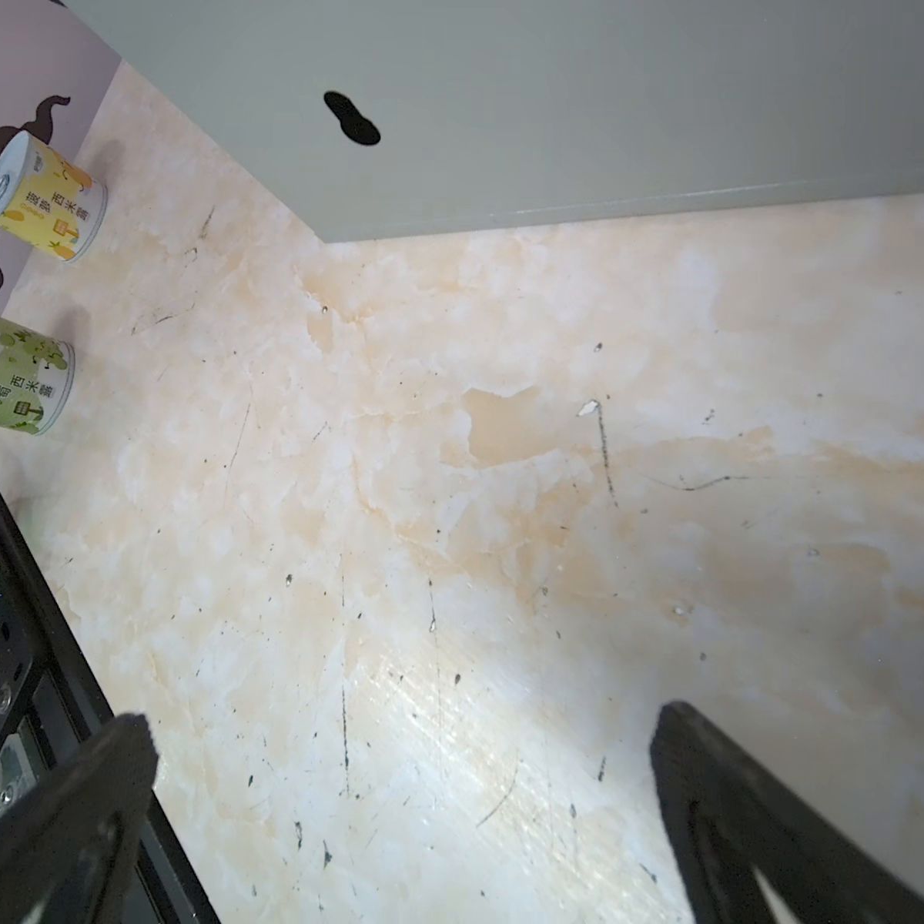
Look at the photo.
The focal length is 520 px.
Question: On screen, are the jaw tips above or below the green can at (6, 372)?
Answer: below

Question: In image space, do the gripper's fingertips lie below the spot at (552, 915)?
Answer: no

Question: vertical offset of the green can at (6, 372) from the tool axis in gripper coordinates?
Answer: 3.8 cm down

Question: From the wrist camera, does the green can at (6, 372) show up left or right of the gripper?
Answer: left

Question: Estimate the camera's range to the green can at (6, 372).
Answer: 36.6 cm

